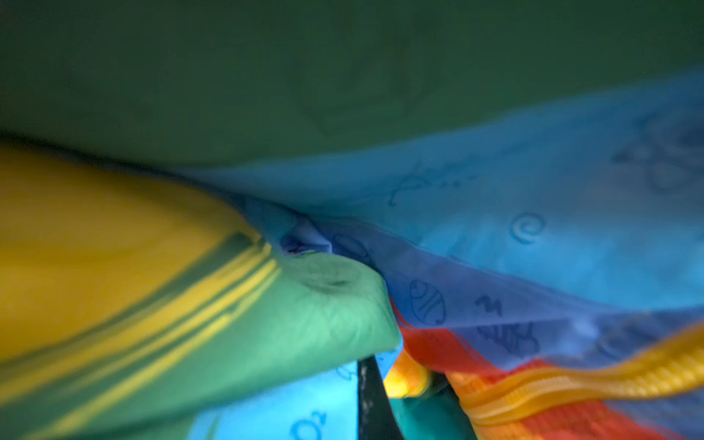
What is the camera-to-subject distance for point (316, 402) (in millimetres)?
65

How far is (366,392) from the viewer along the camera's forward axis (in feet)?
0.22

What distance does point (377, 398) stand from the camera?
2.60 inches

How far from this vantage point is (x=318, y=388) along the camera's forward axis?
69mm

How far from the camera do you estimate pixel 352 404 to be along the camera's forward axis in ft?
0.22

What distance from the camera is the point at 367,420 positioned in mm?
60

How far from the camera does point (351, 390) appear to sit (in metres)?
0.07

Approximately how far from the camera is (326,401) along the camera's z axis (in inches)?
2.59
